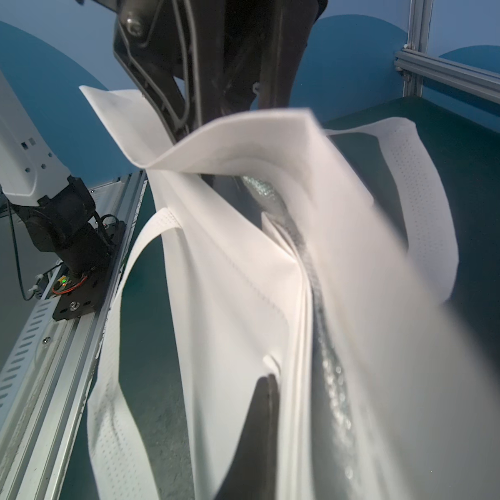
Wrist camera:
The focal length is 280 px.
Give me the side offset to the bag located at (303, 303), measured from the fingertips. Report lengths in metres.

Should be 0.007 meters to the right.

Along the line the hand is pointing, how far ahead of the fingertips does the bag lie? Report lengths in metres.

0.013 meters or so.

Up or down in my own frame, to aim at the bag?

Needs to go up.

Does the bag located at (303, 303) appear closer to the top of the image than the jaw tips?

Yes.

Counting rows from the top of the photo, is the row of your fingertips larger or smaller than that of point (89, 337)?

The row number is larger for the fingertips.

